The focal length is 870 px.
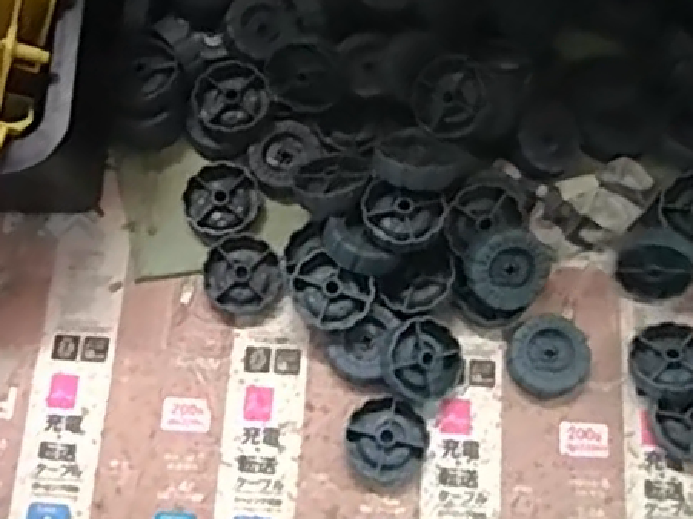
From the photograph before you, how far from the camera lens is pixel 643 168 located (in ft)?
1.472

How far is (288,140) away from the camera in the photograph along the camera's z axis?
456 millimetres

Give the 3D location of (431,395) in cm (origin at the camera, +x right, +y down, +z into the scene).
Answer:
(4.0, 6.5, 41.5)

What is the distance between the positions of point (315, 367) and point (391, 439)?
52 mm

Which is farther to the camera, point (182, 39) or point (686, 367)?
point (182, 39)

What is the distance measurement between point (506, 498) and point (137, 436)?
17.8 cm

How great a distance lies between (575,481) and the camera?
411mm

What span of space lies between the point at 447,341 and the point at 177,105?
0.181 metres

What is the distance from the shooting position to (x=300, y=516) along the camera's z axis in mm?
408

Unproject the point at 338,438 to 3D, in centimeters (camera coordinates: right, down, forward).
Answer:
(-0.4, 8.6, 41.9)

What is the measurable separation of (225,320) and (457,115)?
6.03 inches

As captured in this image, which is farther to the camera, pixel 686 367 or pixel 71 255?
pixel 71 255

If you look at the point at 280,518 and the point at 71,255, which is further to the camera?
the point at 71,255

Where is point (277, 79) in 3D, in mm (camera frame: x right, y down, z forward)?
(-35, -92, 446)

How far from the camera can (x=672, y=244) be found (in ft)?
1.341

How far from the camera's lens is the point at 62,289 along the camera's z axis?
446 millimetres

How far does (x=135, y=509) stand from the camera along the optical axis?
16.22 inches

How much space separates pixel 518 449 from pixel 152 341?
18.6cm

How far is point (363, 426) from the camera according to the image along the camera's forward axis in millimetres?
412

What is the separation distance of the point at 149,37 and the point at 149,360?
6.50 inches

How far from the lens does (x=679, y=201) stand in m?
0.430
